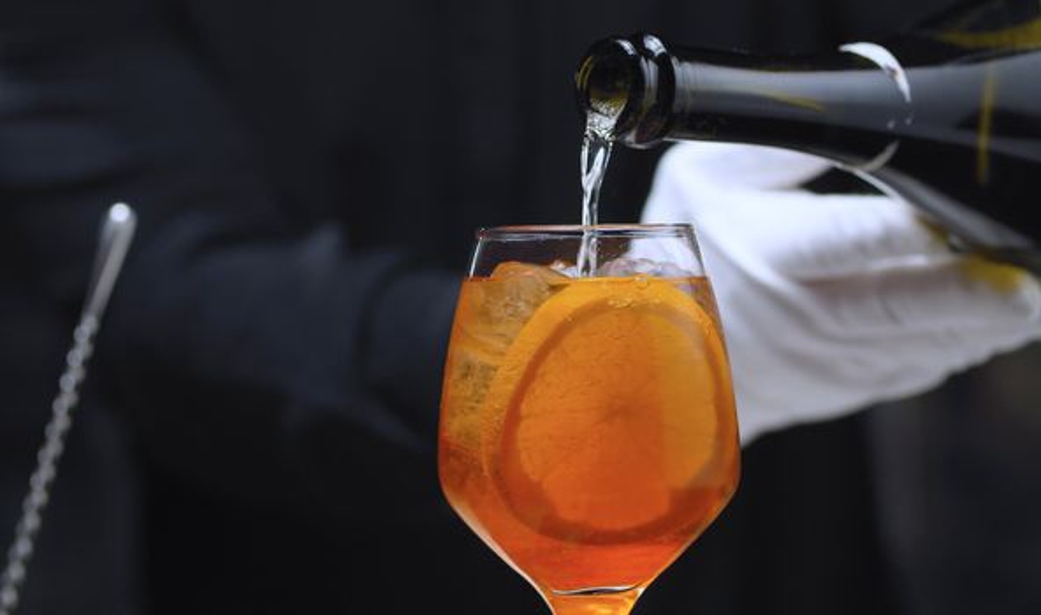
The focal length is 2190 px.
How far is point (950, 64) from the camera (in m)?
0.688
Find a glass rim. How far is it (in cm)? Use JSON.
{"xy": [586, 231], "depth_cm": 60.8}
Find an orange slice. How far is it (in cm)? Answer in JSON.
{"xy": [609, 410], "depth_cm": 60.3}
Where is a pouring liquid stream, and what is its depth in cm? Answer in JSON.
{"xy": [593, 183], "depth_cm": 62.3}
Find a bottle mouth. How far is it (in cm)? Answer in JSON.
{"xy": [626, 90], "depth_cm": 59.6}
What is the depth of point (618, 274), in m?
0.612
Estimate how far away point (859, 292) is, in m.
0.764
